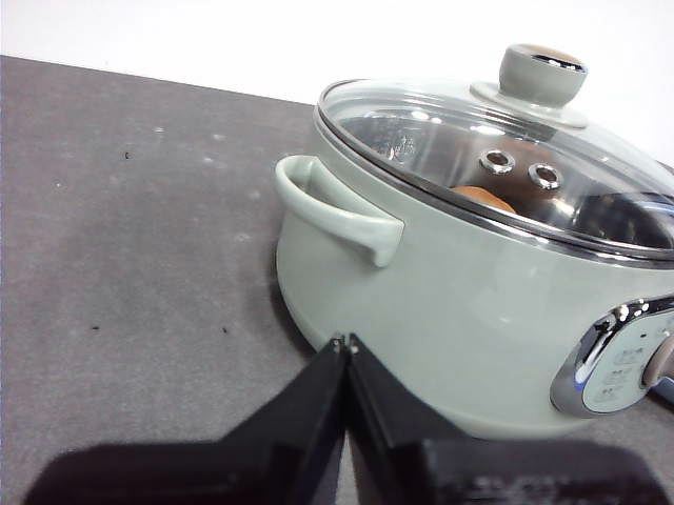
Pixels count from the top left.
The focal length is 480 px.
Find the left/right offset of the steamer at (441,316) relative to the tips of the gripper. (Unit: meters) right: 0.046
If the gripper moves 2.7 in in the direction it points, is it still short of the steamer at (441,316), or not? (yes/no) yes
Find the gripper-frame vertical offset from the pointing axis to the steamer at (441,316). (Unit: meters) down: 0.037
